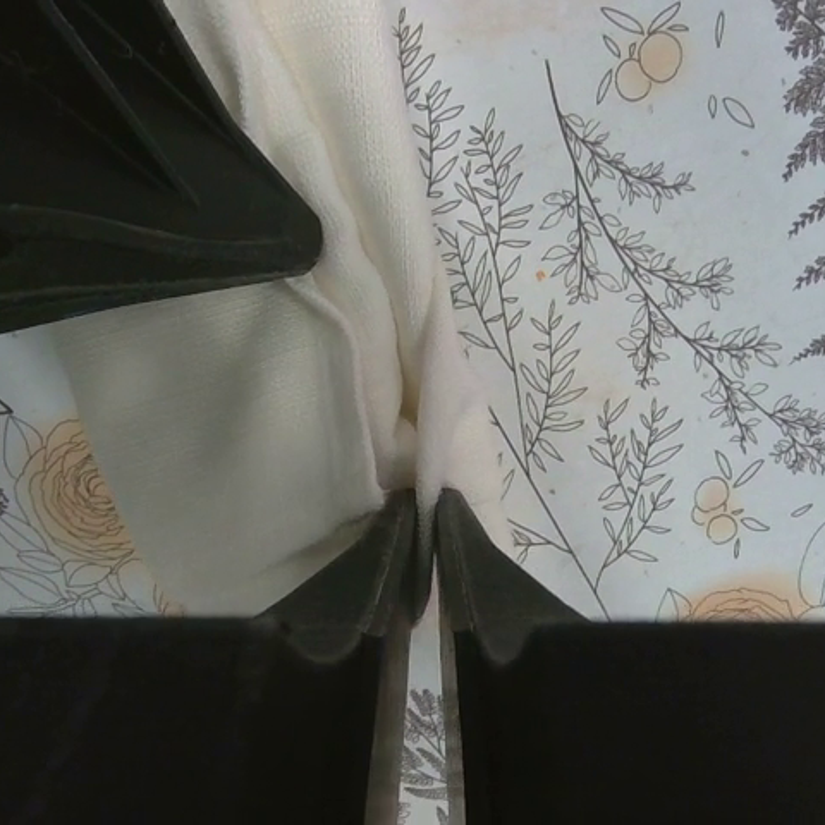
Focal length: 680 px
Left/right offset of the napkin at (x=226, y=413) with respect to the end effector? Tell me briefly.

Maybe 1.7 inches to the left.

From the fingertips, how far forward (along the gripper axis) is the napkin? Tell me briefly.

0.4 inches.

